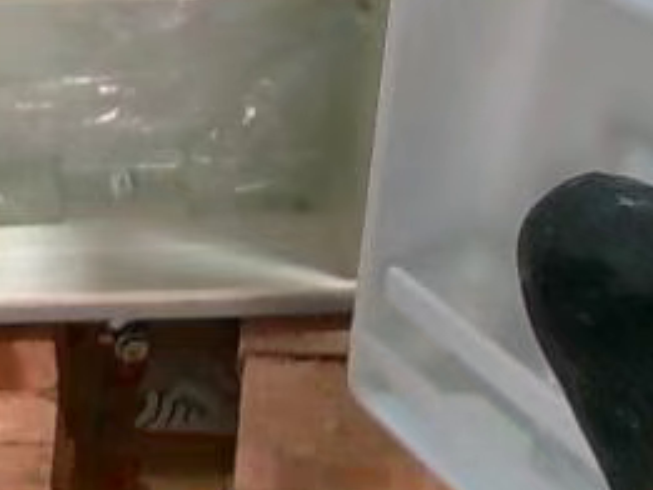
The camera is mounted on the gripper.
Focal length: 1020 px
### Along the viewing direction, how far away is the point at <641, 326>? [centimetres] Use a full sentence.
Measured from the camera, the point at <641, 326> is 8.6 centimetres away.

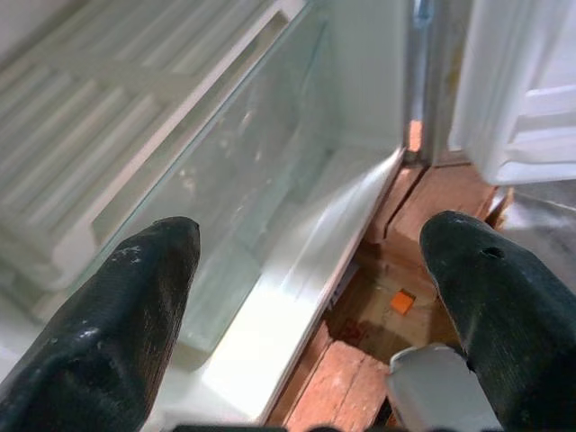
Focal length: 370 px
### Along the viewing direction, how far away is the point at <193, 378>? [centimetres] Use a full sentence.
Measured from the camera, the point at <193, 378> is 37.5 centimetres away.

